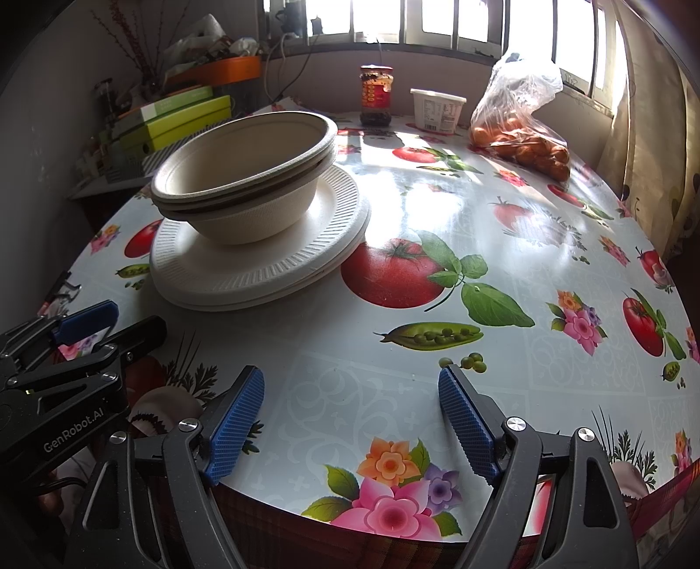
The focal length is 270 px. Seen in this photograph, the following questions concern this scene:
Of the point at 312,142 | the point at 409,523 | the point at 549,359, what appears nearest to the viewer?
the point at 409,523

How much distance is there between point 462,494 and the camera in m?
0.081

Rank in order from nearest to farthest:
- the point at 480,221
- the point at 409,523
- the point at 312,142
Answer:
1. the point at 409,523
2. the point at 312,142
3. the point at 480,221

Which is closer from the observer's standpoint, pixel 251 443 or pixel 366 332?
pixel 251 443

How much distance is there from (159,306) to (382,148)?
0.355 meters

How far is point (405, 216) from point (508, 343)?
0.443ft

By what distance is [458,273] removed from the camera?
0.171 meters

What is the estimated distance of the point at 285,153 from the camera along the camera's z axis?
0.628 feet

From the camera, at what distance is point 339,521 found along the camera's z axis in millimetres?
75

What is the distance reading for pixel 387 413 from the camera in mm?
111

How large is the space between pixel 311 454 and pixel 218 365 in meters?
0.068

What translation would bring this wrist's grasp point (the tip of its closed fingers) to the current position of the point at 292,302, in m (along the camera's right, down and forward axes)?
(-0.035, -0.033, 0.026)

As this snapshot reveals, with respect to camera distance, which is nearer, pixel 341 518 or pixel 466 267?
pixel 341 518

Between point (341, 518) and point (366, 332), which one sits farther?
point (366, 332)

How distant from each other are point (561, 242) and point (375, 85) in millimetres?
444

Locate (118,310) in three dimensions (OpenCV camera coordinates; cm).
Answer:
(-18.1, 1.1, 15.2)

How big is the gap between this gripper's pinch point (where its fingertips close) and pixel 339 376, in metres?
0.008

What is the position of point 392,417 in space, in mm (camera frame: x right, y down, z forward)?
(19, 53, 109)

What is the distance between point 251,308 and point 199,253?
7.1cm

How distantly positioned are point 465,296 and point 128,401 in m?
0.211

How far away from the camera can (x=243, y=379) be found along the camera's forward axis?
9.9 cm

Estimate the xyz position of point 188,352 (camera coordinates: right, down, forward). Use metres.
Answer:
(-0.092, 0.031, 0.132)

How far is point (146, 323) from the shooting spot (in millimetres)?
121

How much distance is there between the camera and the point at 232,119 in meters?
0.575

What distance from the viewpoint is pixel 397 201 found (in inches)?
9.34

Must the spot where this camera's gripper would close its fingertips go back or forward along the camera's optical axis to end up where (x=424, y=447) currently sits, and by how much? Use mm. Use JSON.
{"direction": "back", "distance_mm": 31}

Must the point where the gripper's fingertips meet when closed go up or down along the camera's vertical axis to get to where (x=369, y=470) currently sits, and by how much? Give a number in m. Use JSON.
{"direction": "down", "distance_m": 0.034}
